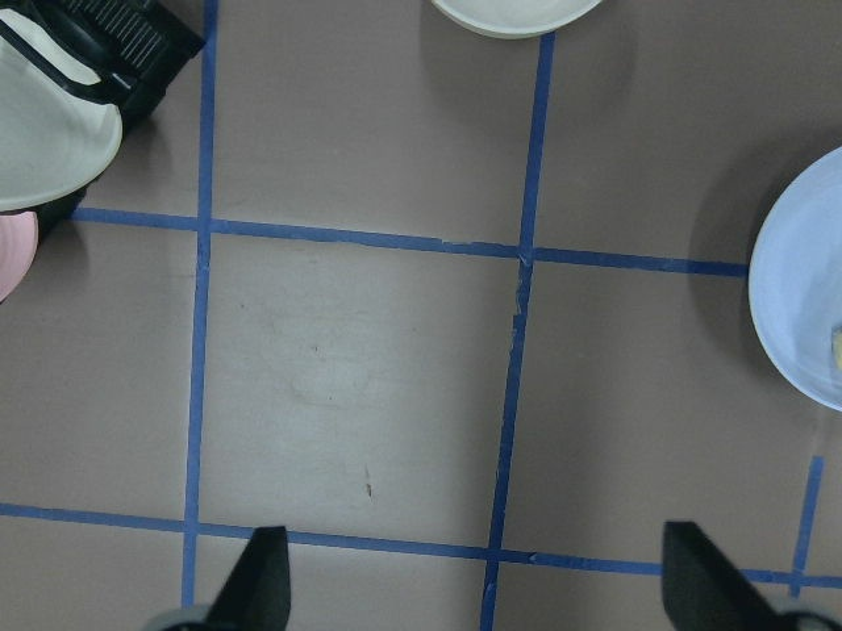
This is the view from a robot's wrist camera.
Input: need to line the fingers up with the plate at (796, 257), which way, left or right?
Output: right
Input: distance camera the plate at (796, 257)
Output: 447 millimetres
Input: How far above or below the gripper's pointing line is the plate at (796, 257) in the wrist camera image?
Output: up by 69 millimetres
